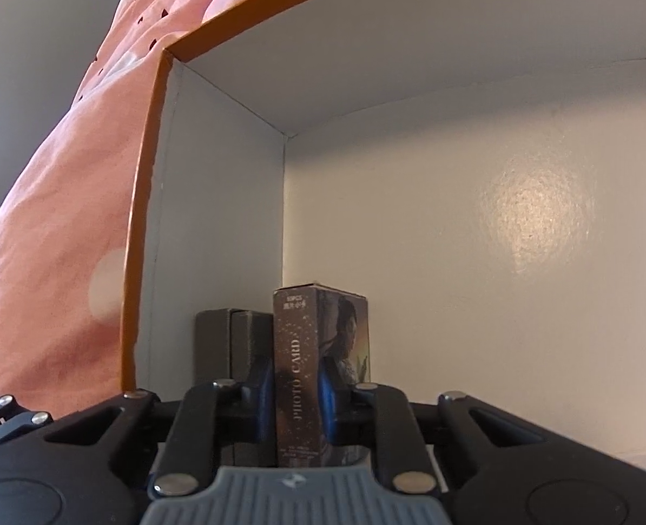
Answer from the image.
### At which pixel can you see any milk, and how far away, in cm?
No milk in view, so I can't say.

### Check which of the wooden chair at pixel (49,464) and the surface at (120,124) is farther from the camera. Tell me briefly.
This image doesn't seem to have a wooden chair in it.

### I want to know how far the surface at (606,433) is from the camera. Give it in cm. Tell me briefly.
Roughly 14.6cm from the viewpoint.

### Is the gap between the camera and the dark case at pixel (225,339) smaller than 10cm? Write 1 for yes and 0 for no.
0

